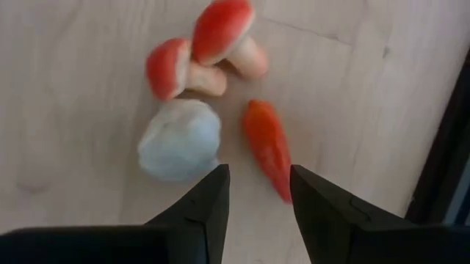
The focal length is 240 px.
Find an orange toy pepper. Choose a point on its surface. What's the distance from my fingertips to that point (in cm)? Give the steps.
Where the fingertips would meet: at (258, 173), depth ≈ 10.9 cm
Orange toy pepper: at (263, 130), depth ≈ 10.6 cm
Ahead = object depth - fingertip depth = 10.6 - 10.9 = -0.3 cm
Right of the fingertips ≈ 0.2 cm
Down from the fingertips ≈ -2.0 cm
Straight-line distance = √(ahead² + right² + down²) = √((-0.3)² + 0.2² + (-2.0)²) = 2.0 cm
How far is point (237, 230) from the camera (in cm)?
12.8
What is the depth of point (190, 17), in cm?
10.5
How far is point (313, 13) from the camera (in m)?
0.111
